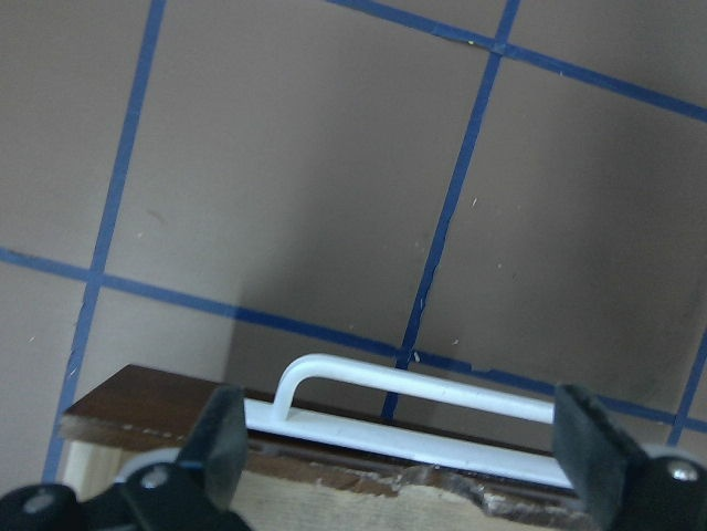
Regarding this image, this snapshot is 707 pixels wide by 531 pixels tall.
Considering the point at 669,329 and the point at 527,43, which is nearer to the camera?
the point at 527,43

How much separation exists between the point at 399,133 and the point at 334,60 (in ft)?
0.229

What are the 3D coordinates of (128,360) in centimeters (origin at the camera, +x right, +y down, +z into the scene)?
(-17.5, 7.2, 38.7)

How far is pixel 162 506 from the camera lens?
0.087 m

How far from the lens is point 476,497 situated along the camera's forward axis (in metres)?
0.225

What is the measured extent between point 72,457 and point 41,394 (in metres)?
0.202

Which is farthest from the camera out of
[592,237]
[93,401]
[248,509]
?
[592,237]

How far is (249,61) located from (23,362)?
276 millimetres

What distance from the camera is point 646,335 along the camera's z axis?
417 millimetres

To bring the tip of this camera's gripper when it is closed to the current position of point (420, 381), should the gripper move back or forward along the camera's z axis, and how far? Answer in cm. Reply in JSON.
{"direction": "forward", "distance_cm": 8.4}

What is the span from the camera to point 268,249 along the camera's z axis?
385 millimetres

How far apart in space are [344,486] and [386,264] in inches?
8.05

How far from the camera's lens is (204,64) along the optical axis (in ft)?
1.199

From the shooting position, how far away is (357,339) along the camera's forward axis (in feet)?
1.308

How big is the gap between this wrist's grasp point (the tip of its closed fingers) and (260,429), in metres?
0.092

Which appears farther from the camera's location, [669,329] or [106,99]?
[669,329]

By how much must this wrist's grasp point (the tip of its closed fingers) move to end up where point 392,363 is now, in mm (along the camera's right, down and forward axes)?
(12, 39, 245)

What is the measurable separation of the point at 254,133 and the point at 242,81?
3.7cm

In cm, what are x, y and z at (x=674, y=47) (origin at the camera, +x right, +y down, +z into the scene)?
(23.6, -16.4, 39.0)

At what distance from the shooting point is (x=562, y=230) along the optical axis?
1.314ft

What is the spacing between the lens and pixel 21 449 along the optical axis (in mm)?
390

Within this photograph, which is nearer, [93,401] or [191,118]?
[93,401]

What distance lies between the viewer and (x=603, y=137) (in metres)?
0.394

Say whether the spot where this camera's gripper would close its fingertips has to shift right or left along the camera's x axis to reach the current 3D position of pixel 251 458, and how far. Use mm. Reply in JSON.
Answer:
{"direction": "left", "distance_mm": 56}

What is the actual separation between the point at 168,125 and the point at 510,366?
0.317 metres

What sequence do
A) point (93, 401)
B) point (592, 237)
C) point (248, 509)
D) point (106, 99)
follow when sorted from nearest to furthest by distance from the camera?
point (93, 401) < point (248, 509) < point (106, 99) < point (592, 237)

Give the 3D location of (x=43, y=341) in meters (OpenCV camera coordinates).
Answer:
(-0.236, 0.057, 0.381)
